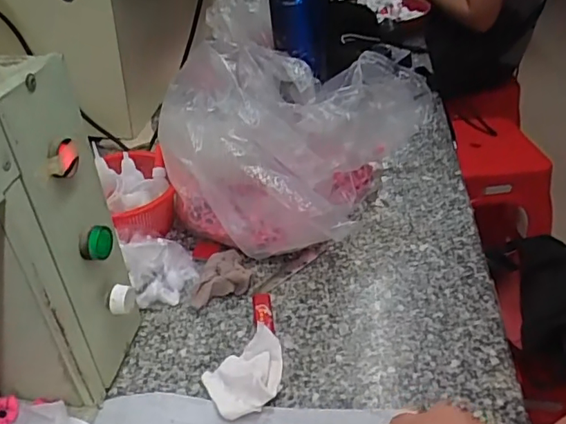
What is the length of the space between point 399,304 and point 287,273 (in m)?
0.125

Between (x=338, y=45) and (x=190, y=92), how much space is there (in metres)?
0.514

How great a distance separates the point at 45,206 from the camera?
36.9cm

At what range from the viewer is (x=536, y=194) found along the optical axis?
124.5 cm

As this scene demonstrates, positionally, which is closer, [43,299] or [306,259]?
[43,299]

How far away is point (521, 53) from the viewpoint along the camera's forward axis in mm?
1446

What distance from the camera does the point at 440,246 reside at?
0.619m

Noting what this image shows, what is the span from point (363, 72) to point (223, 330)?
35.2 cm

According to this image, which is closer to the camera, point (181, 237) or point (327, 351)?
point (327, 351)

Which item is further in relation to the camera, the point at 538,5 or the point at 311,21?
the point at 538,5

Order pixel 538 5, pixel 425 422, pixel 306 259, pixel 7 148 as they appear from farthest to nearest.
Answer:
1. pixel 538 5
2. pixel 306 259
3. pixel 7 148
4. pixel 425 422

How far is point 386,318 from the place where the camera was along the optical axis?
534mm

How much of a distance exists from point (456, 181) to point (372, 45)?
1.452 ft

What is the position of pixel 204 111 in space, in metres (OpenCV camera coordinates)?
(-0.083, -0.106, 0.559)

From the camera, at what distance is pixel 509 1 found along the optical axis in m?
1.352

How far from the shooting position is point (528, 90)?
1478 millimetres

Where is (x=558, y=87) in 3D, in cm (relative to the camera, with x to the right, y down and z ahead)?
(77.7, -35.2, 150.5)

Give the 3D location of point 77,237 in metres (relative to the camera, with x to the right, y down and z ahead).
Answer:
(-0.159, 0.019, 0.408)

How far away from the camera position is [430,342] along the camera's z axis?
1.668 ft

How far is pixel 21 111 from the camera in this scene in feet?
1.114

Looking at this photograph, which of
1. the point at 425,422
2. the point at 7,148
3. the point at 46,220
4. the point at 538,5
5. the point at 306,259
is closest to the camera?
the point at 425,422

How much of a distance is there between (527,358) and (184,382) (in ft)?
1.619

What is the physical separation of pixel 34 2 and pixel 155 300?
1.624 feet
